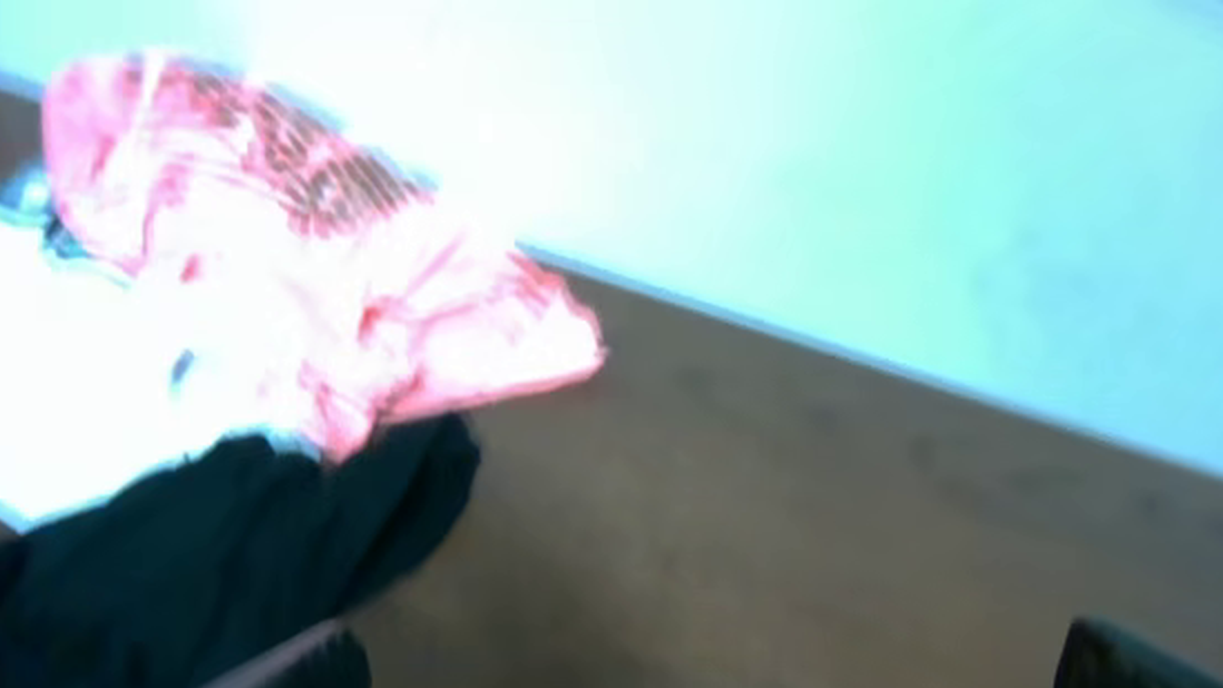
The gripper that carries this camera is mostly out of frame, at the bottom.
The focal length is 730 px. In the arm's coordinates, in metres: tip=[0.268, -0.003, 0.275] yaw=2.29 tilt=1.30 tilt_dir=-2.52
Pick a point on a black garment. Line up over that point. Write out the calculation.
Black garment: pixel (150, 591)
Where the gripper would land: below the image
Gap right in the image ~ -0.158 m
Gap up in the image ~ 0.118 m
Image right, in the arm's axes = (cos(yaw), sin(yaw)) = (cos(2.29), sin(2.29)) = (-0.659, 0.752)
Image up, in the arm's axes = (-sin(yaw), cos(yaw)) = (-0.752, -0.659)
Move = gap right * image right + gap up * image up = -0.158 * (-0.659, 0.752) + 0.118 * (-0.752, -0.659) = (0.015, -0.197) m
Goal = tip + move = (0.268, -0.003) + (0.015, -0.197) = (0.283, -0.200) m
Length of the move = sqrt(0.015**2 + (-0.197)**2) = 0.198 m
Lined up to begin with (within 0.02 m)? 0.198 >= 0.02, so no
